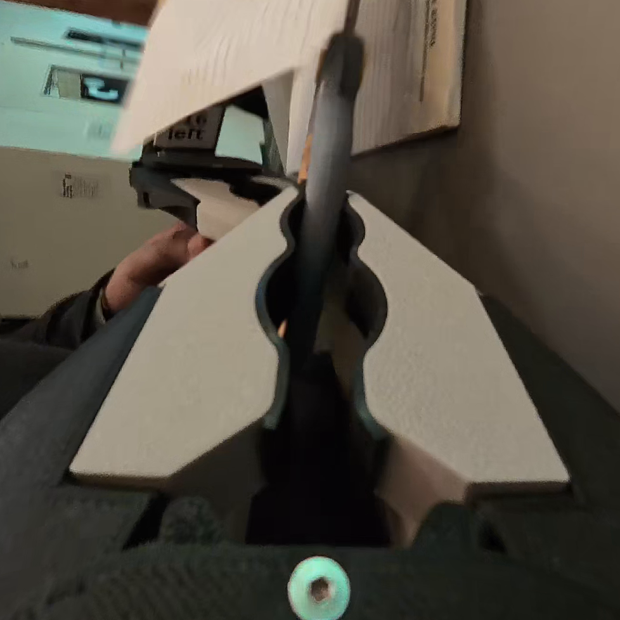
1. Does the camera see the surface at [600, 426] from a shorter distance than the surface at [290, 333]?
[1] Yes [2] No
[1] Yes
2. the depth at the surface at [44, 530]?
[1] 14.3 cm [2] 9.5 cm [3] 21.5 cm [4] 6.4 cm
[4] 6.4 cm
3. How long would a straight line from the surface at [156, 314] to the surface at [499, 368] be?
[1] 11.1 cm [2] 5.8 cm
[2] 5.8 cm
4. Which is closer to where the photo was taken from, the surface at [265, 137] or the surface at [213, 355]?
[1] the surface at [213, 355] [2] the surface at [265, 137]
[1] the surface at [213, 355]
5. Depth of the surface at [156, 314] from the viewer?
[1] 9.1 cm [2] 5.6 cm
[1] 9.1 cm
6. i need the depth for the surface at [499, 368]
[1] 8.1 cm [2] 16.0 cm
[1] 8.1 cm
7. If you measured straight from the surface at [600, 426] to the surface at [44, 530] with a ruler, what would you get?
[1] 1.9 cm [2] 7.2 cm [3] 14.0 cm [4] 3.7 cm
[2] 7.2 cm
